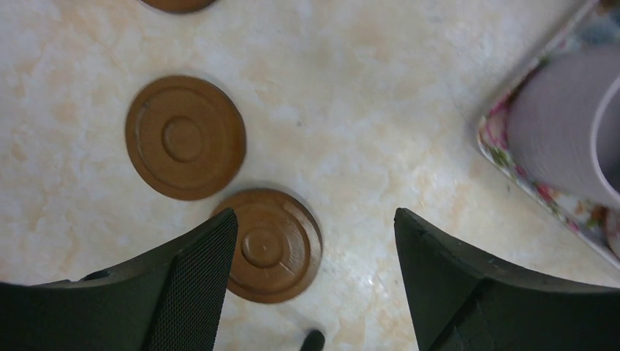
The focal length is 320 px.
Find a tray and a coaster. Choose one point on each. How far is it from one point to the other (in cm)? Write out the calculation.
Tray: at (591, 28), depth ≈ 21.7 cm
Coaster: at (183, 127), depth ≈ 27.4 cm
Gap across the image ≈ 31.2 cm
Depth gap = 27.4 − 21.7 = 5.7 cm
Total distance = √(gap across the image² + depth gap²) = √(31.2² + 5.7²) = 31.7 cm
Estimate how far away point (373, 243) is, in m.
0.278
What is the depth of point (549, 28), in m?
0.223
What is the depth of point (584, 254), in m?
0.253
